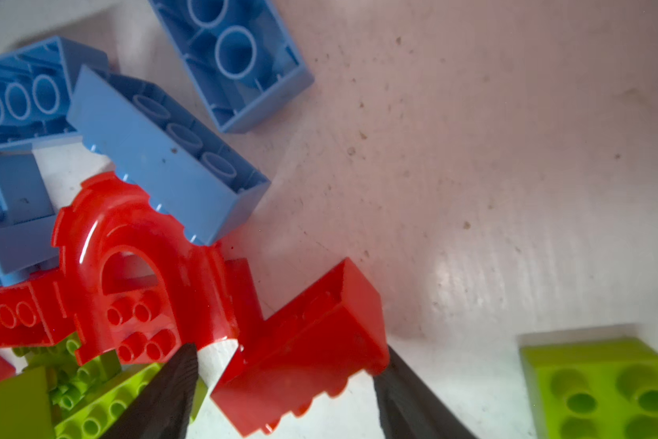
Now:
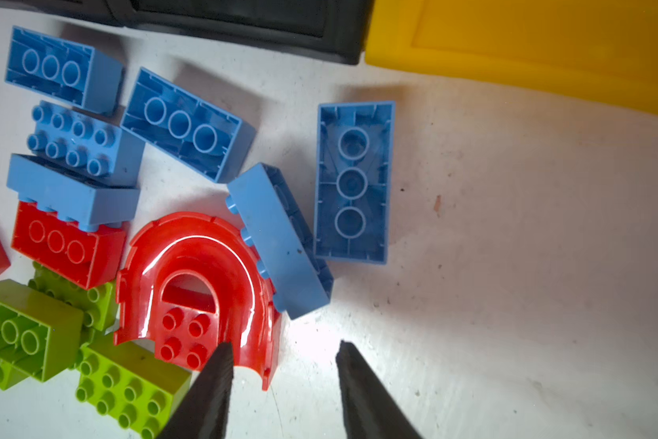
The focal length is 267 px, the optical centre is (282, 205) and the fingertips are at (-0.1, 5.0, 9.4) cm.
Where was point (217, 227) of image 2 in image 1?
[116, 181]
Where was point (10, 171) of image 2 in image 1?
out of view
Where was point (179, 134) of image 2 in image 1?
[23, 111]
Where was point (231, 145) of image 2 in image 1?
[67, 77]
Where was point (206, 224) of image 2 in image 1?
[111, 184]
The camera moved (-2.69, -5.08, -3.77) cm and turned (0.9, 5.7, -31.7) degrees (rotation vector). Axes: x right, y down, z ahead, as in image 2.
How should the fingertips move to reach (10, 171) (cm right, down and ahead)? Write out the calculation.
Same point in image 1: out of view, so can't triangulate
Depth by eye ≈ 15.3 cm
Right of the camera = (x - centre x) × depth / focal length = (10 - 282) × 15.3 / 267 = -15.6 cm
Down from the camera = (y - centre y) × depth / focal length = (171 - 205) × 15.3 / 267 = -1.9 cm
From the fingertips = (right, down, depth) - fingertips = (-15.6, -1.9, 15.3) - (-0.1, 5.0, 9.4) = (-15.5, -6.9, 5.9) cm
If I closed now, would that point be between the fingertips? no
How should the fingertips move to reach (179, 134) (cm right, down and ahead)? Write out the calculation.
Same point in image 1: (23, 111)
Lens distortion: small
With the camera's turn undone = (23, 111) rotated by (-0.9, -5.7, 31.7) degrees = (69, -33)
Parallax in y = -33 - 134 = -167 px
Pixels from centre = -33 - 205 = -238 px
Depth = (focal length × move down - pixels from centre × move ahead) / parallax = (267 × (-5.08) - (-238) × (-3.77)) / (-167) = (-1356.36 - 897.26) / (-167) = -2253.62 / (-167) = 13.5 cm
Right of the camera ≈ -5.2 cm
Down from the camera ≈ -3.4 cm
From the fingertips = (right, down, depth) - fingertips = (-5.2, -3.4, 13.5) - (-0.1, 5.0, 9.4) = (-5.1, -8.4, 4.1) cm
If I closed now, would that point be between the fingertips? no
